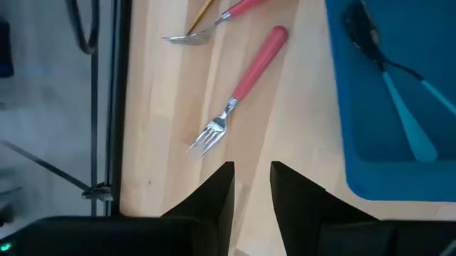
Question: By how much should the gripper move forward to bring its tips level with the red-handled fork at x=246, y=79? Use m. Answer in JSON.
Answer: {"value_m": 0.186}

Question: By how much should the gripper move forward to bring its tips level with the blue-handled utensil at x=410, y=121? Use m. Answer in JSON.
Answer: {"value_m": 0.113}

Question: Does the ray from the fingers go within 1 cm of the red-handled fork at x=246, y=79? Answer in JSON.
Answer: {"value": false}

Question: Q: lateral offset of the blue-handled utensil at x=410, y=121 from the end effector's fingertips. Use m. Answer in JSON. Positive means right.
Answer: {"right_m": 0.162}

